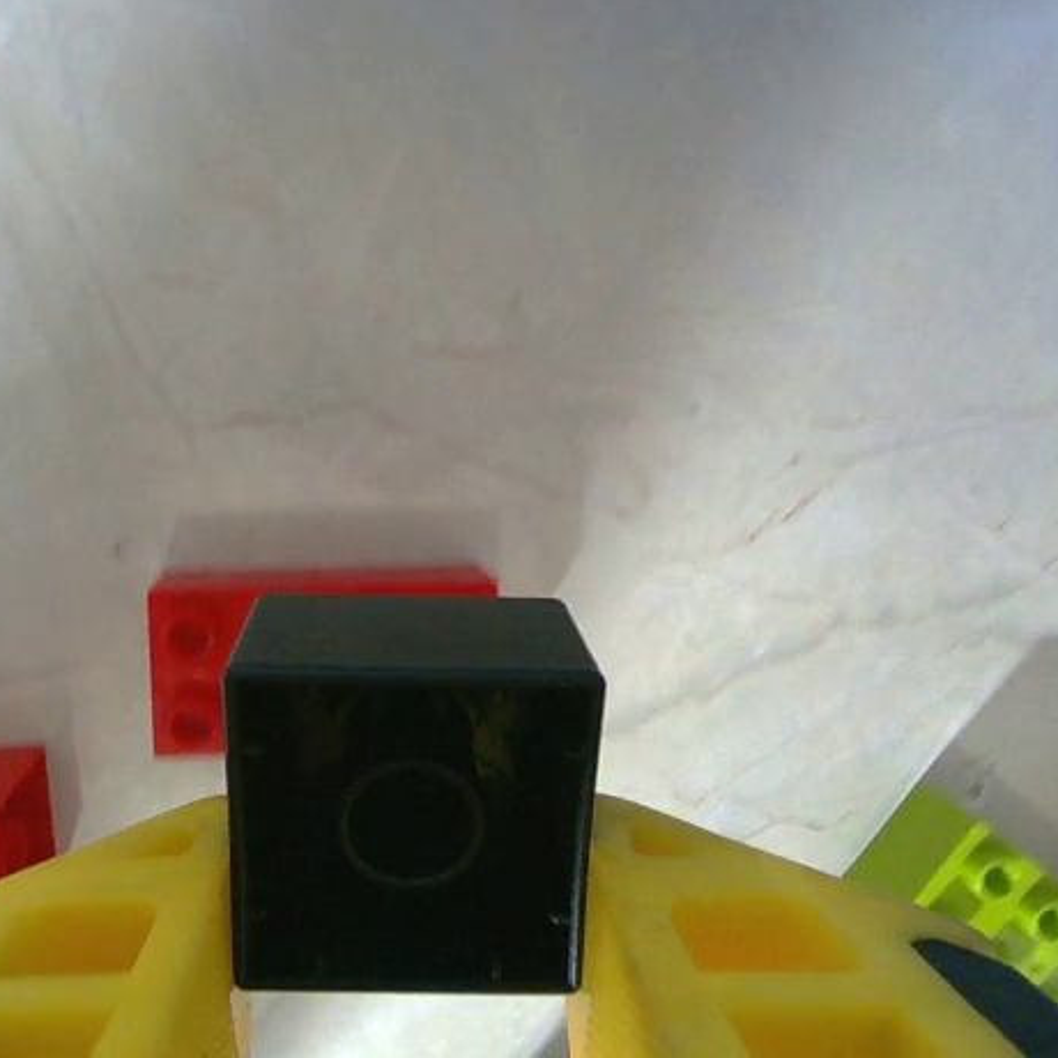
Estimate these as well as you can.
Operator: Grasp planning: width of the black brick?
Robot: Close to 31 mm.
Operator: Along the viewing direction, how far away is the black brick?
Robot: Roughly 80 mm.
